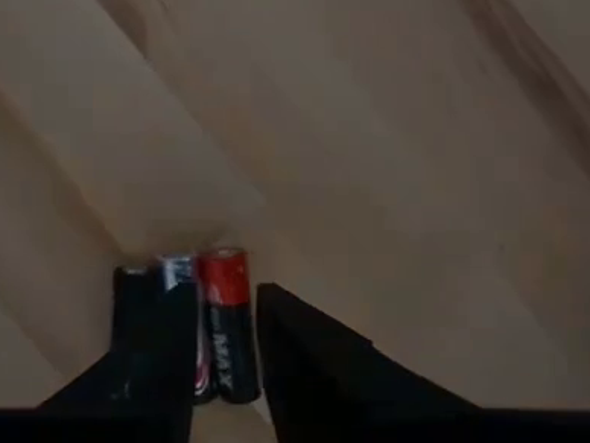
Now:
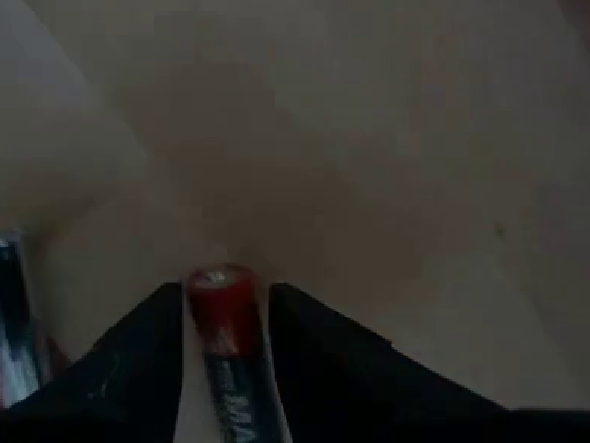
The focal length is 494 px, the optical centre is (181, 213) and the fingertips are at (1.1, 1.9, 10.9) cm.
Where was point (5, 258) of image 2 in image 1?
[187, 266]
